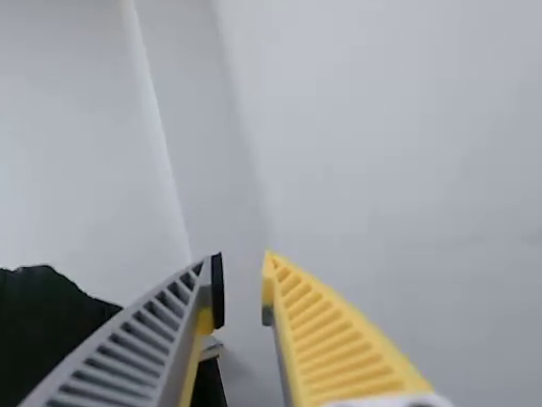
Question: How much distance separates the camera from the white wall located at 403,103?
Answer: 96.6 centimeters

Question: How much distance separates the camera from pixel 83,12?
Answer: 153.5 centimeters

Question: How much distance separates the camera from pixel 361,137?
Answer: 107.8 centimeters

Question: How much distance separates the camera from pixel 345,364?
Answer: 9.0 centimeters

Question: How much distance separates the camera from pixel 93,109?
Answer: 155.2 centimeters

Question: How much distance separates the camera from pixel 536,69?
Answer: 75.2 centimeters

